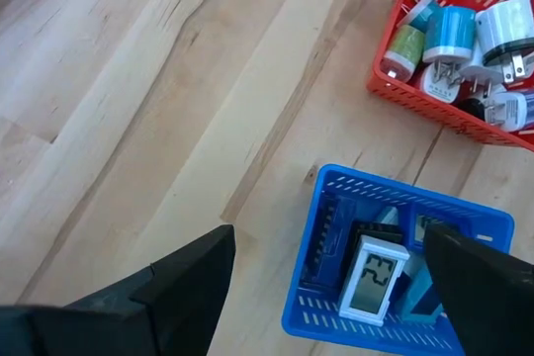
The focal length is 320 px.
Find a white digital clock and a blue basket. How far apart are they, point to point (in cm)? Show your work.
White digital clock: at (382, 256), depth ≈ 23.2 cm
Blue basket: at (434, 340), depth ≈ 23.9 cm
Difference in the image plane ≈ 7.7 cm
Depth difference = 23.9 - 23.2 = 0.7 cm
Total distance = √(difference in the image plane² + depth difference²) = √(7.7² + 0.7²) = 7.7 cm
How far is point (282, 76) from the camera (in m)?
0.266
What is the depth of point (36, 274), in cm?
23.0
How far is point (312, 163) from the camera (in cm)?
26.9
